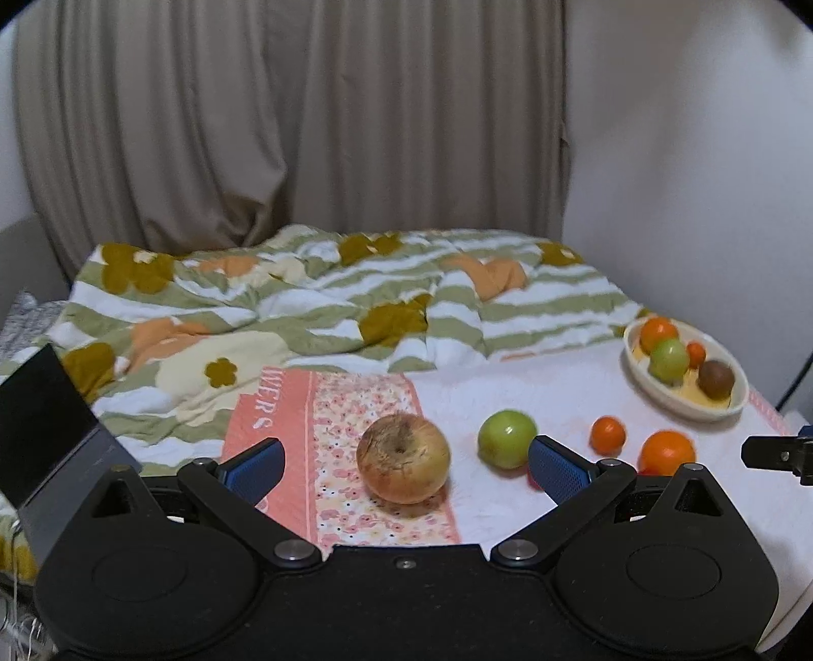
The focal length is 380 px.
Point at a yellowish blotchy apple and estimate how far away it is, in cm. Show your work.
Position in the image: (403, 457)
Edges: (359, 473), (448, 445)
Size in the image = √((448 − 359)² + (473 − 445)²) = 93 px
Physical size ≈ 7.0 cm
Depth = focal length × physical size ÷ size in the image = 380 × 7.0 ÷ 93 = 28.6 cm
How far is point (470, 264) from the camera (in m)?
1.005
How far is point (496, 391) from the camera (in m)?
0.403
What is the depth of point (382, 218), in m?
1.436
